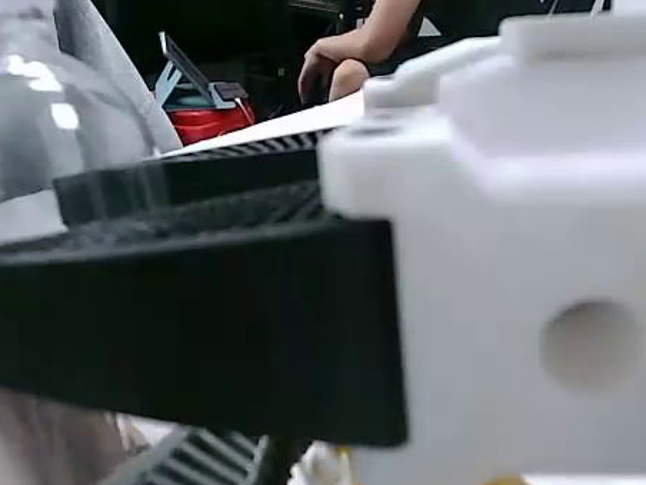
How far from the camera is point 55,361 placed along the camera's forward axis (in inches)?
2.95

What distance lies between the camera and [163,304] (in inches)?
2.74

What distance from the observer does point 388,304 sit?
0.213ft

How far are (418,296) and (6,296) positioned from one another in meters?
0.046

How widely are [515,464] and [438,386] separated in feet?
0.040

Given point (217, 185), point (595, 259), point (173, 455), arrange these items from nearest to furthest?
point (595, 259)
point (173, 455)
point (217, 185)

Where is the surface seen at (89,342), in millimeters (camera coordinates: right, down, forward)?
(-26, 11, 73)

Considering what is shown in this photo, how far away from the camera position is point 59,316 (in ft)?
0.241

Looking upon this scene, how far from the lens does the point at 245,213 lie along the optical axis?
0.240 ft

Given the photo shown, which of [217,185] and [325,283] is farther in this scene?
[217,185]

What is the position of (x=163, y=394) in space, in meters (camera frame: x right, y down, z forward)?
(-0.017, 0.016, 0.072)

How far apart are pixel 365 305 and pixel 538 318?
1.8 centimetres

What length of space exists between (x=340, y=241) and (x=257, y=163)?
0.066 meters

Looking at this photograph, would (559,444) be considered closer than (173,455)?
Yes

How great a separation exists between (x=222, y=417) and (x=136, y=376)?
0.41 inches

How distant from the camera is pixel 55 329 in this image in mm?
74

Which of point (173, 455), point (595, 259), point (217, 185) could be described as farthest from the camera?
point (217, 185)

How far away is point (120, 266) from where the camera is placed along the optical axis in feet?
0.229

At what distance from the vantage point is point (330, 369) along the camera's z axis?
6.7 centimetres

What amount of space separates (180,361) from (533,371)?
0.123 feet

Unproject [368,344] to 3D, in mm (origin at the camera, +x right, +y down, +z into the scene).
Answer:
(5, 10, 66)

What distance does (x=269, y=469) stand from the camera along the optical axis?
0.321ft

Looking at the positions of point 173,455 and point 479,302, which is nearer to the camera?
point 479,302
